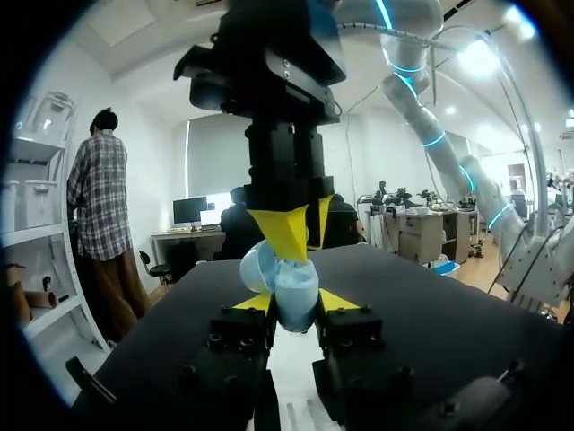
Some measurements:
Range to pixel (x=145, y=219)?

The depth is 1.79 m.

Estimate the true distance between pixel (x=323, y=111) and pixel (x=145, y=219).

roughly 2.52 m

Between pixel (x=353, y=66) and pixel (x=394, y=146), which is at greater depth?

Pixel (x=394, y=146), I'd say.

